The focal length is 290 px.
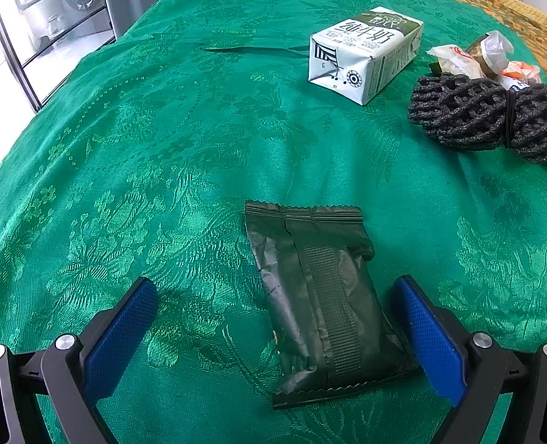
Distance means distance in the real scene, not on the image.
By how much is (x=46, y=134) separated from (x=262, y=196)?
0.632ft

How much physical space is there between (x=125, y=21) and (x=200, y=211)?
167.6cm

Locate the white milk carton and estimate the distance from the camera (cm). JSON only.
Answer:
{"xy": [365, 55], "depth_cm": 14.6}

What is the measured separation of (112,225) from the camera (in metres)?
0.129

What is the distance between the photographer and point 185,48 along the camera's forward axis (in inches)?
8.91

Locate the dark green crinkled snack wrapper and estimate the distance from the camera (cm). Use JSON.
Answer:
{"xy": [318, 302], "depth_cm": 9.3}

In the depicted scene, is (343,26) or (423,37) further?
(423,37)

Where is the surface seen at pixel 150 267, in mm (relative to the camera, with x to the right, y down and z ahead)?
(-54, 21, 118)

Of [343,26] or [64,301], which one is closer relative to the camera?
[64,301]

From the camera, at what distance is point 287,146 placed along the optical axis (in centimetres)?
15.6

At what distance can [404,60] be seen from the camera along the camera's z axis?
19.2 centimetres

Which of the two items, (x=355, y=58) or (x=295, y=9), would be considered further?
(x=295, y=9)

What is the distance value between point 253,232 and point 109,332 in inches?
2.69

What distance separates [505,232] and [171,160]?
7.69 inches

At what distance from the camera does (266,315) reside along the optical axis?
0.108m

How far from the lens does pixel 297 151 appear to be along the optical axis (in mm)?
154

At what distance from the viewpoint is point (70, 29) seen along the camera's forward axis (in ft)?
3.223

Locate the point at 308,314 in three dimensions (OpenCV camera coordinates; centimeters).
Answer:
(1.2, 3.1, 9.1)

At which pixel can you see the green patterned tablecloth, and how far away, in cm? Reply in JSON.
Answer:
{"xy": [164, 153], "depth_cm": 15.4}

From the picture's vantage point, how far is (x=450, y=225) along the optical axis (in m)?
0.126
